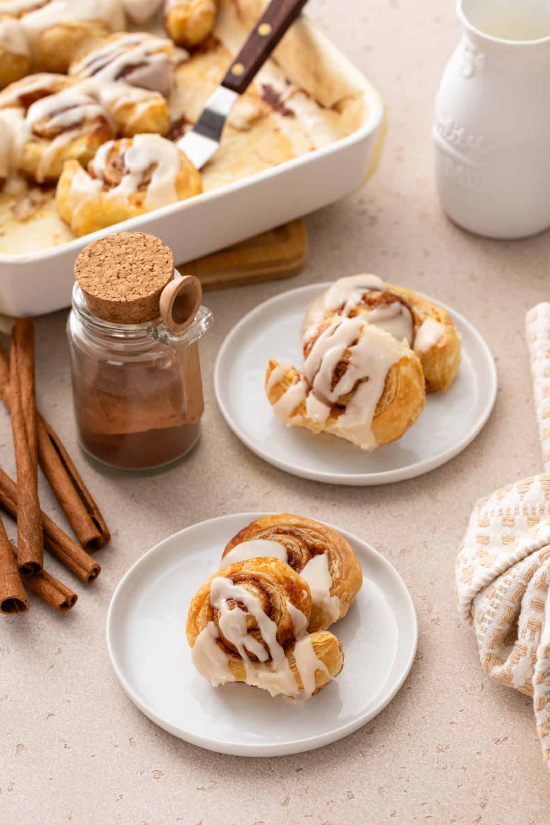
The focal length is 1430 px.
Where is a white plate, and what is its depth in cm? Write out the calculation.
Position in the image: (236, 704)
Edge pixels: (107, 635), (406, 672)
Apparent size = sqrt((406 - 107)^2 + (672 - 635)^2) = 301 px
Physical size ≈ 15.3 cm
Distance = focal length * physical size / apparent size = 1430 * 15.3 / 301 = 72.7 cm
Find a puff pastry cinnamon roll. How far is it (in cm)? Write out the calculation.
Position in the image: (349, 383)
Edge pixels: (266, 379), (424, 388)
Apparent size = sqrt((424 - 266)^2 + (388 - 379)^2) = 158 px
Physical size ≈ 8.8 cm
Distance = focal length * physical size / apparent size = 1430 * 8.8 / 158 = 79.6 cm
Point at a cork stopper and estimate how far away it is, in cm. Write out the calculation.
Position in the image: (124, 276)
Edge pixels: (84, 295), (172, 254)
Apparent size = sqrt((172 - 84)^2 + (295 - 254)^2) = 97 px
Physical size ≈ 5.0 cm
Distance = focal length * physical size / apparent size = 1430 * 5.0 / 97 = 73.7 cm
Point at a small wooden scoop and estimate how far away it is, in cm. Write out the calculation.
Position in the image: (178, 321)
Edge pixels: (178, 278), (196, 421)
Apparent size = sqrt((196 - 178)^2 + (421 - 278)^2) = 144 px
Physical size ≈ 7.6 cm
Distance = focal length * physical size / apparent size = 1430 * 7.6 / 144 = 75.5 cm
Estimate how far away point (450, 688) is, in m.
0.723
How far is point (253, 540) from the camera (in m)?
0.731
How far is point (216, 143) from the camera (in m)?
0.972
